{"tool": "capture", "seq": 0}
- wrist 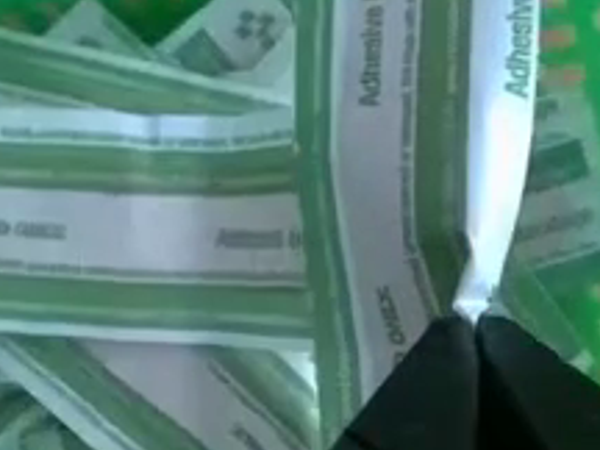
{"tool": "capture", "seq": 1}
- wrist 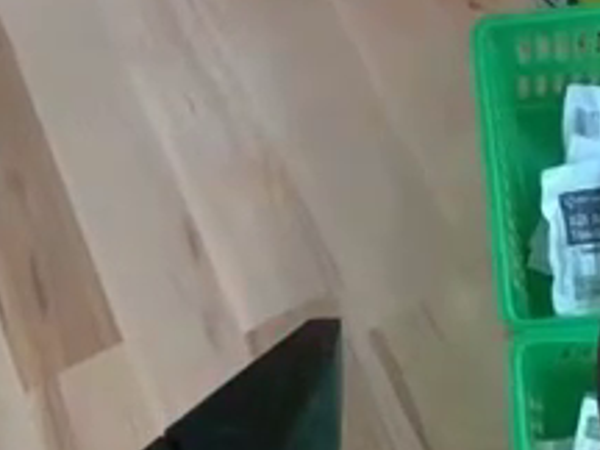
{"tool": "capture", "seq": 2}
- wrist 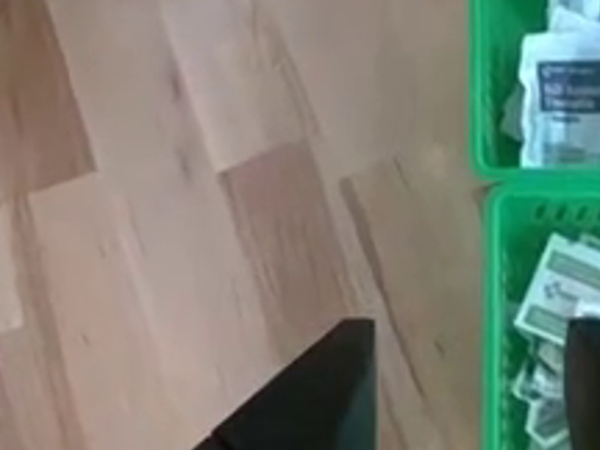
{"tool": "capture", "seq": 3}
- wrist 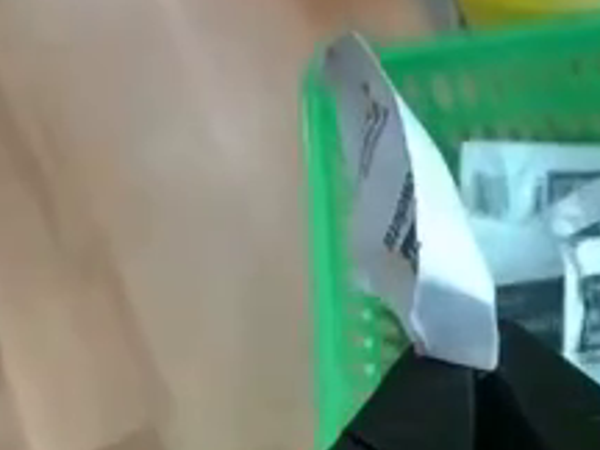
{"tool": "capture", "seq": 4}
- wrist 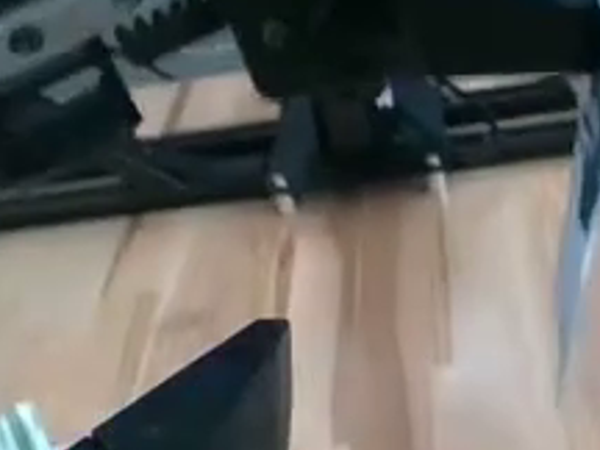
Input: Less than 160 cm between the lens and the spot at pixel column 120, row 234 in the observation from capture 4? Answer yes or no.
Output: Yes.
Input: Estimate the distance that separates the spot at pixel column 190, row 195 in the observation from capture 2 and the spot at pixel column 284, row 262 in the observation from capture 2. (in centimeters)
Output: 4.7 cm.
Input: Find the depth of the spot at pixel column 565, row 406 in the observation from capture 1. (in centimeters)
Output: 30.0 cm.
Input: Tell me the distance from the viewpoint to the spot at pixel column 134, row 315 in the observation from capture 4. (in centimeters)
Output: 58.8 cm.
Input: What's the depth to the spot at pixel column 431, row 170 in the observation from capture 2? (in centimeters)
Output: 35.0 cm.
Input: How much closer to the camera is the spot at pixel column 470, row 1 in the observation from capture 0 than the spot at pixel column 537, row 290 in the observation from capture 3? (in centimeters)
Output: 12.3 cm.
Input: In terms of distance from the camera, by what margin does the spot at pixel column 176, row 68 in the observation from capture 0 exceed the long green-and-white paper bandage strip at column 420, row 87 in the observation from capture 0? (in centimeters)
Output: 2.9 cm.
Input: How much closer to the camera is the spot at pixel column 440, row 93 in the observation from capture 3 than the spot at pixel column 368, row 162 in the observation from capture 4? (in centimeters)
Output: 39.0 cm.
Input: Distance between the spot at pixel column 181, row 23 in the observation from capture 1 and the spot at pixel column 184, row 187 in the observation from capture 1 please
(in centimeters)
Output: 7.6 cm.
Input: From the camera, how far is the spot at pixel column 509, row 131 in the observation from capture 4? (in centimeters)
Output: 62.0 cm.
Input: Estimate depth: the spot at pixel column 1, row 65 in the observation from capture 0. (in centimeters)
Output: 14.2 cm.
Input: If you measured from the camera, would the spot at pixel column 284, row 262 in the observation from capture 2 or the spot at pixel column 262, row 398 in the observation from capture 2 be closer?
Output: The spot at pixel column 262, row 398 in the observation from capture 2.
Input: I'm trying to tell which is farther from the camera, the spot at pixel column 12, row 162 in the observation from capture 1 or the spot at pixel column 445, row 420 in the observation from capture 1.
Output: The spot at pixel column 12, row 162 in the observation from capture 1.
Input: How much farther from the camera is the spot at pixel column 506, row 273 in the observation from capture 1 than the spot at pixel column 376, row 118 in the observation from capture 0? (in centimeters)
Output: 17.3 cm.
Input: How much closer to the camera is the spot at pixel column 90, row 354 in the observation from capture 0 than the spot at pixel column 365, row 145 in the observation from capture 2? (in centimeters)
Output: 21.8 cm.
